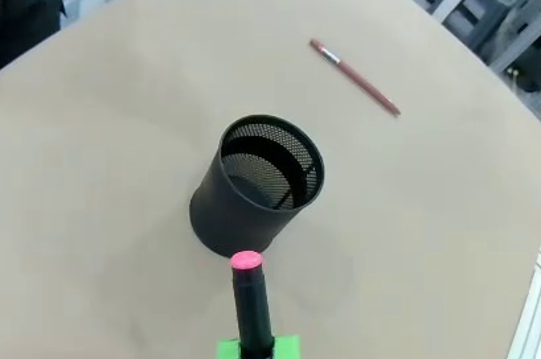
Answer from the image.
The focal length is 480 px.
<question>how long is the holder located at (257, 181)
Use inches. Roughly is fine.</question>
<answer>Roughly 5 in.</answer>
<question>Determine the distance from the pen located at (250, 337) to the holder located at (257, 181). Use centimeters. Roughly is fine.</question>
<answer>Just about 29 cm.</answer>
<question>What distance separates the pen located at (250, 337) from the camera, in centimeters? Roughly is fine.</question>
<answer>I'd say 14 cm.</answer>
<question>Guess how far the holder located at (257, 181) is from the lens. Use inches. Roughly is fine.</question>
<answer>Its depth is about 16 in.</answer>
